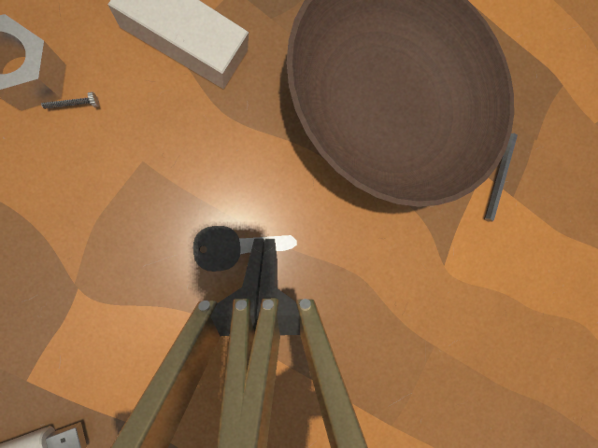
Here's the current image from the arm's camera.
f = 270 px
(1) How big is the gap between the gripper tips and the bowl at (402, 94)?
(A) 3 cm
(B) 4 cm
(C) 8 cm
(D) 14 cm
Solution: (D) 14 cm
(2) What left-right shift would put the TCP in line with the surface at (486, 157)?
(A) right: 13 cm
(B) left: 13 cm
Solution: (A) right: 13 cm
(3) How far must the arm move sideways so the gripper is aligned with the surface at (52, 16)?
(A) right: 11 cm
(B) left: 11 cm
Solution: (B) left: 11 cm
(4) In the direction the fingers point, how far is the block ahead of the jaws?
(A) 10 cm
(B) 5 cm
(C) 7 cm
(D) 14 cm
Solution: (C) 7 cm
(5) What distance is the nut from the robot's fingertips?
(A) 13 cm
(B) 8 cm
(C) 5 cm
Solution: (A) 13 cm
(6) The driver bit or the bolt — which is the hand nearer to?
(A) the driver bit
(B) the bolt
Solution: (B) the bolt
